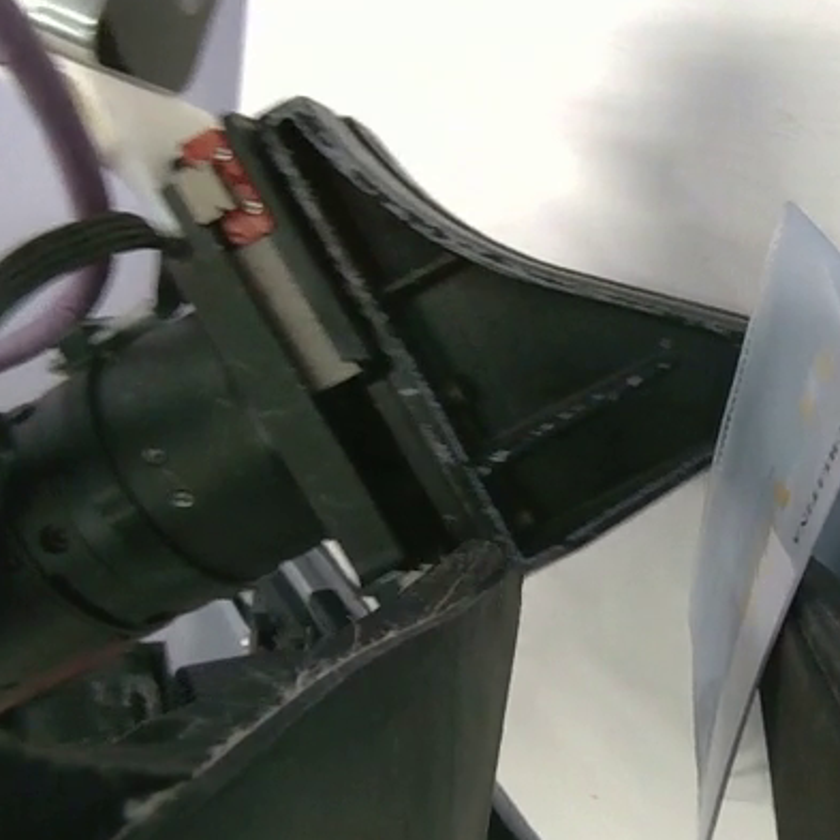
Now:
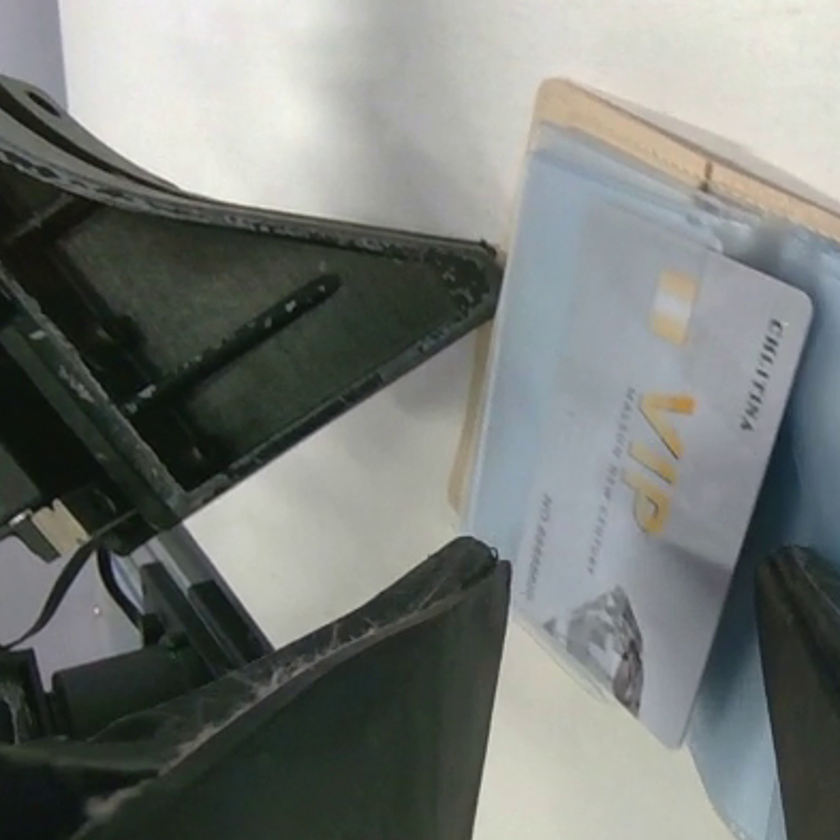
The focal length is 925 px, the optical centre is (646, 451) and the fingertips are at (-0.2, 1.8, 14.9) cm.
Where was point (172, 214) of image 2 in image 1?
[545, 283]
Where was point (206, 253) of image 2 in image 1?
[561, 321]
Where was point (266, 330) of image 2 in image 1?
[610, 403]
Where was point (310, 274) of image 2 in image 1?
[654, 351]
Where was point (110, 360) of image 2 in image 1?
[459, 419]
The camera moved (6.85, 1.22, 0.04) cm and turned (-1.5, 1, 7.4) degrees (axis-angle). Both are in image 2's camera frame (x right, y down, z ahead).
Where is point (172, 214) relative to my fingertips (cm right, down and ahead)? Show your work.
Same point in image 1: (545, 283)
Lens distortion: small
Corrected for the turn = (545, 283) rotated by (1.5, -1, -7.4) degrees = (506, 273)
Shift in x = 506 - 172 = 334 px
Pixels from centre = 506 - 646 = -140 px
Depth = (focal length * move right - pixels from centre * move ahead) / shift = (925 * 6.85 - (-140) * 0.04) / 334 = (6336.25 - (-5.6)) / 334 = 6341.85 / 334 = 19.0 cm
Right of the camera = (x - centre x) * depth / focal length = (172 - 646) * 19.0 / 925 = -9.7 cm
Down from the camera = (y - centre y) * depth / focal length = (214 - 451) * 19.0 / 925 = -4.9 cm
Offset = (right, down, depth) - fingertips = (-9.7, -4.9, 19.0) - (-0.2, 1.8, 14.9) = (-9.5, -6.7, 4.1) cm
Between the fingers? no
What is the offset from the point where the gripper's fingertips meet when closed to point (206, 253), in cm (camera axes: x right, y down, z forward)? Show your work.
Same point in image 1: (561, 321)
Lens distortion: small
Corrected for the turn = (561, 321) rotated by (1.5, -1, -7.4) degrees = (527, 309)
Shift in x = 527 - 206 = 321 px
Pixels from centre = 527 - 646 = -119 px
Depth = (focal length * move right - pixels from centre * move ahead) / shift = (925 * 6.85 - (-119) * 0.04) / 321 = (6336.25 - (-4.76)) / 321 = 6341.01 / 321 = 19.8 cm
Right of the camera = (x - centre x) * depth / focal length = (206 - 646) * 19.8 / 925 = -9.4 cm
Down from the camera = (y - centre y) * depth / focal length = (253 - 451) * 19.8 / 925 = -4.2 cm
Offset = (right, down, depth) - fingertips = (-9.4, -4.2, 19.8) - (-0.2, 1.8, 14.9) = (-9.2, -6.0, 4.9) cm
Between the fingers? no
